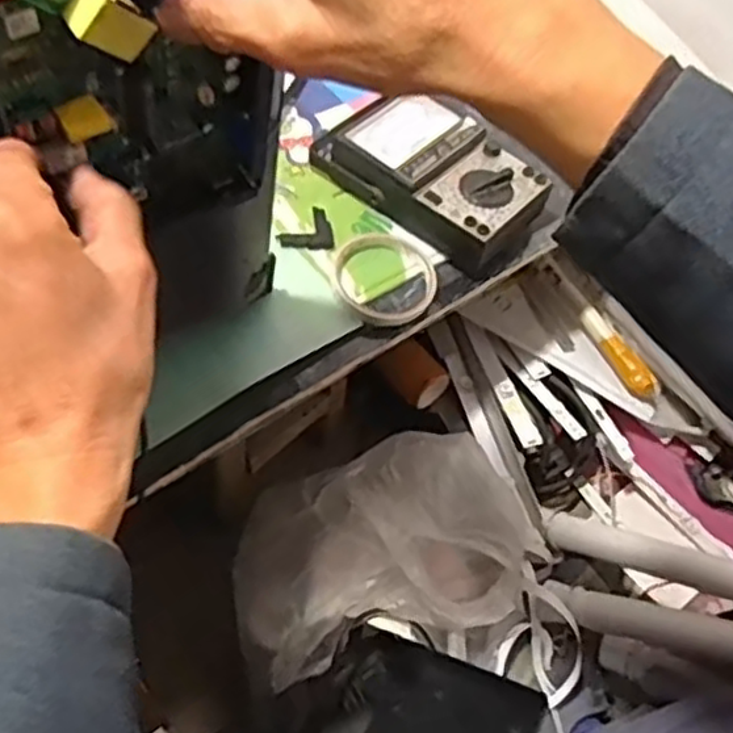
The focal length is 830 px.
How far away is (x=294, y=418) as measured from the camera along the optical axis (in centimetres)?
80.9

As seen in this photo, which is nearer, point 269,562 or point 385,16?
point 385,16

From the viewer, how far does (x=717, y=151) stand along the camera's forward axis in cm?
28.5

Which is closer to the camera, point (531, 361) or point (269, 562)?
point (269, 562)

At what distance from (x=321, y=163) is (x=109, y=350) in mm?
475

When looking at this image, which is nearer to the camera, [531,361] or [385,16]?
[385,16]

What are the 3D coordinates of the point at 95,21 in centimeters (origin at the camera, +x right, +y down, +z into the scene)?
(-9.8, -12.3, 29.6)

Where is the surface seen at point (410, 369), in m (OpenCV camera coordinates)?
(0.045, 0.004, 0.886)

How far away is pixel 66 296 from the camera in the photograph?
0.28 m

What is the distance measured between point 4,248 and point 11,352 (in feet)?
0.11

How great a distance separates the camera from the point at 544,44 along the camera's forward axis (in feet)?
0.94

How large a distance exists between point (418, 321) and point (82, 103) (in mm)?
379

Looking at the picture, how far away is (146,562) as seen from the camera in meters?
0.76

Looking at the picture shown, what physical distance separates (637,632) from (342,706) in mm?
254

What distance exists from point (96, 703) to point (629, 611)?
0.54 metres

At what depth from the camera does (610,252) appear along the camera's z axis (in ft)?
1.05

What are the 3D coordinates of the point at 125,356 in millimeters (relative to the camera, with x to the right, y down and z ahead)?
(-88, -3, 300)

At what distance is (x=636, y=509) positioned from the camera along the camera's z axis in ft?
2.96

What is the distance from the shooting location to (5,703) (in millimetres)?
246

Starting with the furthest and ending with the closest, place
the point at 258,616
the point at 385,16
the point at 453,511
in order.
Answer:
the point at 258,616
the point at 453,511
the point at 385,16

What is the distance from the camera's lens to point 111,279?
11.95 inches

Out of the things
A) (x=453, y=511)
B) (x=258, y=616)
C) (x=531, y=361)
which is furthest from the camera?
(x=531, y=361)

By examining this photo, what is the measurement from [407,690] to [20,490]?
1.570ft
